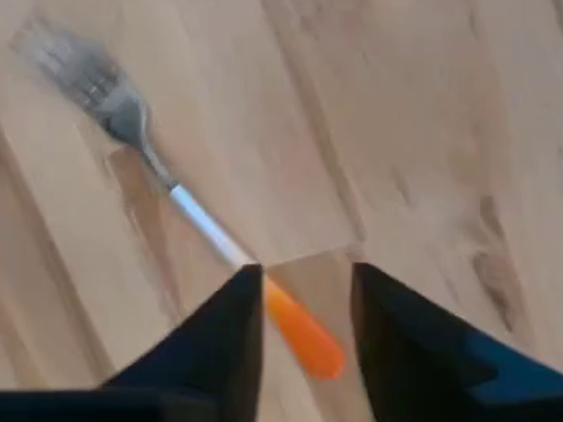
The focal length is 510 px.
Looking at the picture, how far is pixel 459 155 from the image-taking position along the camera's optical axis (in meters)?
0.182

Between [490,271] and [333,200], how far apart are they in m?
0.064

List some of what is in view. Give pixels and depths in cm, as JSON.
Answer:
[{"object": "fork", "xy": [118, 113], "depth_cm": 20.7}]

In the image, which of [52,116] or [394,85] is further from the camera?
[52,116]

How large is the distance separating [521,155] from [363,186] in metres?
0.055

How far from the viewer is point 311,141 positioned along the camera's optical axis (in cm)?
19.3

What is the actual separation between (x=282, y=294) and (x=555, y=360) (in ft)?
0.355

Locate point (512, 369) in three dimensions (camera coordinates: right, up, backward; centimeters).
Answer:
(2.9, -2.0, -6.5)

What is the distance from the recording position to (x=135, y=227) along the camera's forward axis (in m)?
0.223

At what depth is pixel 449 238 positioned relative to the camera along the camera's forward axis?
0.192m

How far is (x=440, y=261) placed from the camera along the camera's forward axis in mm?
196

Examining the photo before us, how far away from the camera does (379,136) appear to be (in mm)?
186

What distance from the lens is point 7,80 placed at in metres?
0.214

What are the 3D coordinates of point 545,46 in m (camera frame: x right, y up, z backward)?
(0.085, 0.053, -0.165)

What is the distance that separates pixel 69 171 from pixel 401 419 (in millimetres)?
188

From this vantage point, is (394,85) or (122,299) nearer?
(394,85)

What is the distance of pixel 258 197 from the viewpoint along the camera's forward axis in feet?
0.672

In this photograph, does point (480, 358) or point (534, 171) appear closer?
point (480, 358)
